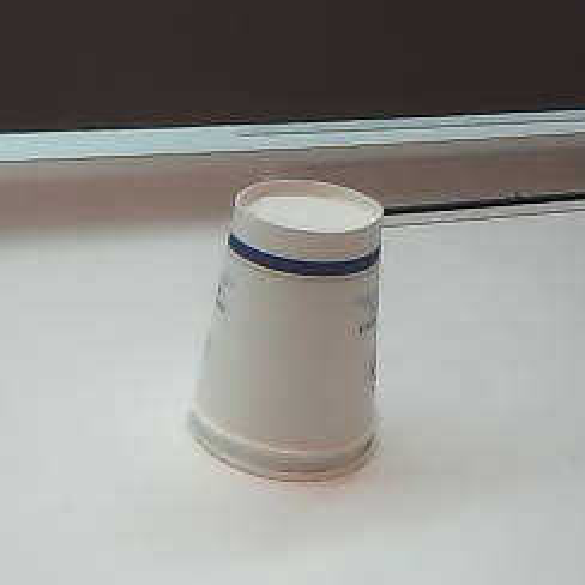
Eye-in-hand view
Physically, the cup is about 11.1 cm in length.
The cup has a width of 6.2 cm.
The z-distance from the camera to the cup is 38.7 cm.
